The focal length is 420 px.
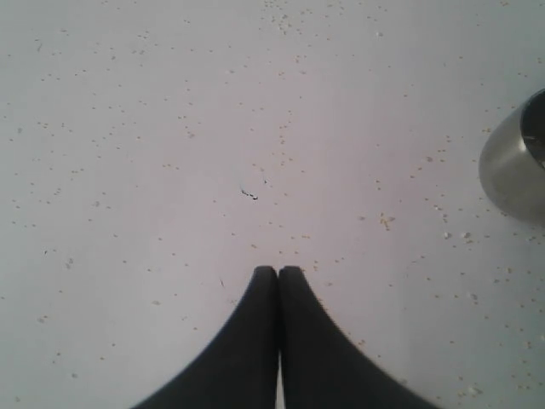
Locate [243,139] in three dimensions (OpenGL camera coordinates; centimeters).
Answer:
(-2.4, 4.0, -35.8)

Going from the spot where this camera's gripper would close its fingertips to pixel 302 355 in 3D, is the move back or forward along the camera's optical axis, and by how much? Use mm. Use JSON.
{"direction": "back", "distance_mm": 45}

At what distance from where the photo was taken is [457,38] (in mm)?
367

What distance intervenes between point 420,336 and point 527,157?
0.13 metres

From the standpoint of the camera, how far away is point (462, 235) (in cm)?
30.7

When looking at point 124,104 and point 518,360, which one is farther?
point 124,104

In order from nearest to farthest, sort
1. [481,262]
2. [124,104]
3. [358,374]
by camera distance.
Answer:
[358,374] → [481,262] → [124,104]

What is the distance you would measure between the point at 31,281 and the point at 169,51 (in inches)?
9.15

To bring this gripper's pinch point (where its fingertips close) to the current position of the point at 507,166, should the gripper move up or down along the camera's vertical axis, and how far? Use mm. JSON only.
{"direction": "up", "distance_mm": 44}

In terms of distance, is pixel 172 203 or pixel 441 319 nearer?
pixel 441 319

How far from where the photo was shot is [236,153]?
1.160 ft

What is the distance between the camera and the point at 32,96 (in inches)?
15.74

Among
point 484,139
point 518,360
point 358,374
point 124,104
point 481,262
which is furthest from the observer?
point 124,104

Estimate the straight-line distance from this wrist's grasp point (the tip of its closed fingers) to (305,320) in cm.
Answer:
3.4

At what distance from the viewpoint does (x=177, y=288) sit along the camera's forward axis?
1.040 feet

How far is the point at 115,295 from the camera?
0.32m

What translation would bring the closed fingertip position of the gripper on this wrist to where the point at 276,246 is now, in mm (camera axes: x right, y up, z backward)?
(3, -15, -200)

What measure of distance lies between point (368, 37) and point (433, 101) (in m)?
0.09

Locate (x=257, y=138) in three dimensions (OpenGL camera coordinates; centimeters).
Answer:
(-1.1, 4.0, -35.6)

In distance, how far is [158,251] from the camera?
329 mm

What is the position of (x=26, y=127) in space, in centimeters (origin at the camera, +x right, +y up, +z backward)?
(-22.3, 5.3, -38.7)

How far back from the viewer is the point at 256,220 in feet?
1.08

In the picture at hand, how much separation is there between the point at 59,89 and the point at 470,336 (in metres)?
0.40

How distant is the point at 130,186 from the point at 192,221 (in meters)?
0.06

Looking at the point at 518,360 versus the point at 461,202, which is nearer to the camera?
the point at 518,360

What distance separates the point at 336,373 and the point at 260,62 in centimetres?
34.7

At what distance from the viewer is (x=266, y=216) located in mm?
330
